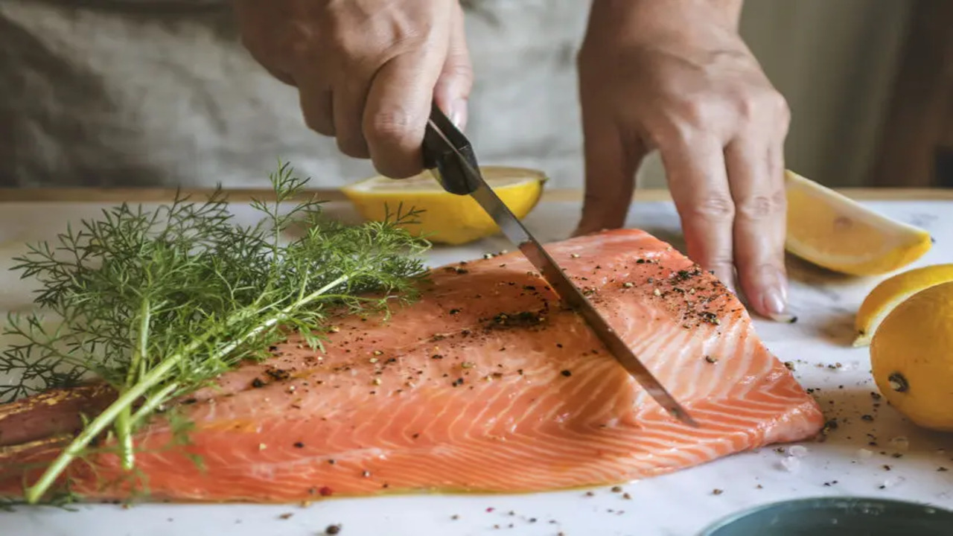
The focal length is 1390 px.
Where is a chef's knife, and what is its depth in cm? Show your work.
Pixel: (472, 184)
Endpoints: (426, 129), (689, 424)
Apparent size = sqrt((689 - 426)**2 + (424 - 129)**2) = 395 px
Physical size ~ 17.1 cm
Distance = focal length * physical size / apparent size = 1390 * 17.1 / 395 = 60.2 cm
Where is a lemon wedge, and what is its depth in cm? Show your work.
Pixel: (445, 204)
Endpoints: (354, 204), (538, 199)
Apparent size = sqrt((538 - 354)**2 + (204 - 199)**2) = 184 px
Physical size ~ 9.7 cm
Distance = focal length * physical size / apparent size = 1390 * 9.7 / 184 = 73.3 cm
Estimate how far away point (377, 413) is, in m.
0.529
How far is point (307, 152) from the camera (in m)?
0.904
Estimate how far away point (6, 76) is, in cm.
84.5
